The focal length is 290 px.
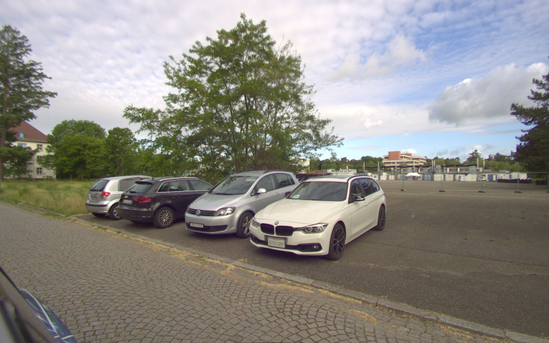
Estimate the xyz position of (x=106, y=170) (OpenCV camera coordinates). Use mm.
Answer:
(-34381, -56, 59749)

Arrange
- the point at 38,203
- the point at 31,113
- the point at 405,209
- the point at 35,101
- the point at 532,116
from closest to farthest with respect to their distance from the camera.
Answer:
the point at 405,209 < the point at 38,203 < the point at 532,116 < the point at 31,113 < the point at 35,101

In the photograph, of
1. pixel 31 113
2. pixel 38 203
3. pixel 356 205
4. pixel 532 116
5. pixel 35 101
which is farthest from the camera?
pixel 35 101

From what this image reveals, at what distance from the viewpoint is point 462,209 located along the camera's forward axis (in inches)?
414

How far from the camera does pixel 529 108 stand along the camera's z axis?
3648cm

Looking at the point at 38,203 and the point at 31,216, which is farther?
the point at 38,203

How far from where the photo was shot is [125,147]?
194 feet

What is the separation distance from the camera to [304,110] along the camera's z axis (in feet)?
65.6

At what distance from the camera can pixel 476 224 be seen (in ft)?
25.1

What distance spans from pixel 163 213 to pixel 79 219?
4.22 metres

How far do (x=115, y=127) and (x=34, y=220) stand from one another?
185ft

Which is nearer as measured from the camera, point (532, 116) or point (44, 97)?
point (532, 116)

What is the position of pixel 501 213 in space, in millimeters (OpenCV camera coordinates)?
(7453, 1352, 9191)

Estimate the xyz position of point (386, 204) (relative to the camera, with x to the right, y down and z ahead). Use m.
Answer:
(3.13, 0.88, 7.66)

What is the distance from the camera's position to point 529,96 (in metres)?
38.4

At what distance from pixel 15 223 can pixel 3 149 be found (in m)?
58.2

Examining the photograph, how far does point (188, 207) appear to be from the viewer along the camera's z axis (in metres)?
7.30

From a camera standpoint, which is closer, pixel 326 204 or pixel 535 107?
pixel 326 204

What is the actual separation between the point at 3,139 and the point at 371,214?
236 ft

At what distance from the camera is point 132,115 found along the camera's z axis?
13.9 meters

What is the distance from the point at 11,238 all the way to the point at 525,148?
48244 mm

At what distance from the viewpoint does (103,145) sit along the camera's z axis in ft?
190

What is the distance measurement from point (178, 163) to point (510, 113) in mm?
45157
